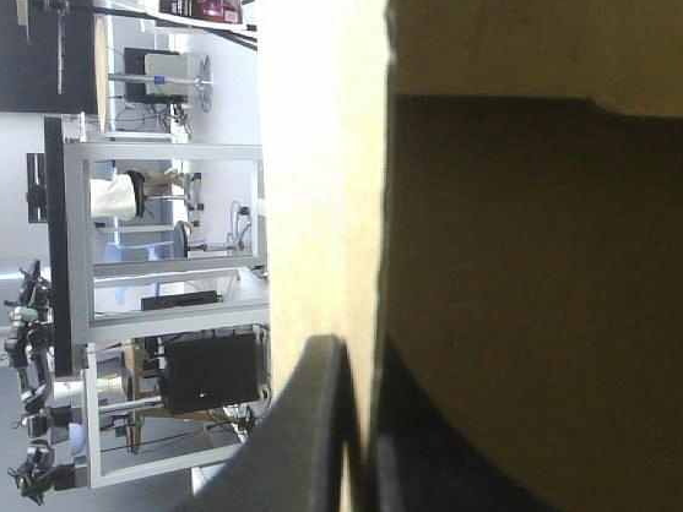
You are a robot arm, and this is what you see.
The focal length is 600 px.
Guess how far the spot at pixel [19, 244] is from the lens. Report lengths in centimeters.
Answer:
443.6
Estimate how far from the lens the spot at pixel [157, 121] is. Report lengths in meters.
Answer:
4.938
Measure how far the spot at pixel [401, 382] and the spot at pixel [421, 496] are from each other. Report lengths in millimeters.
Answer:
29
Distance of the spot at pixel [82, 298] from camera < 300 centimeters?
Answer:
Yes.
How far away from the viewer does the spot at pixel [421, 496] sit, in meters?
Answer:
0.068
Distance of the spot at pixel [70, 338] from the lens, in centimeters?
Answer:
137.4
